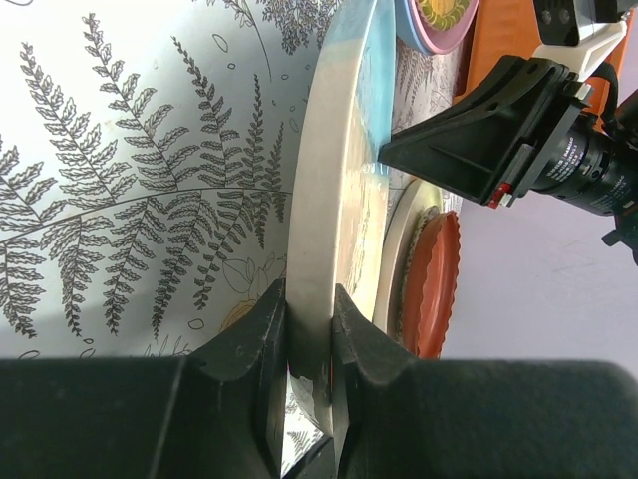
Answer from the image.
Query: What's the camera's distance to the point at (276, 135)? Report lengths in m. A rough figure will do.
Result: 0.18 meters
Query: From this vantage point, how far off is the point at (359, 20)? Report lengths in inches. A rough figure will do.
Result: 5 inches
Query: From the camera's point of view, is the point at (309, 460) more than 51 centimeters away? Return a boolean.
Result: false
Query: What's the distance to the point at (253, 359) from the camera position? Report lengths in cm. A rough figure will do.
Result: 8 centimeters
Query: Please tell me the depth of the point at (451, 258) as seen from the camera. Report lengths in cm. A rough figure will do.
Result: 49 centimeters
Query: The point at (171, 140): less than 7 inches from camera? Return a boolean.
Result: true
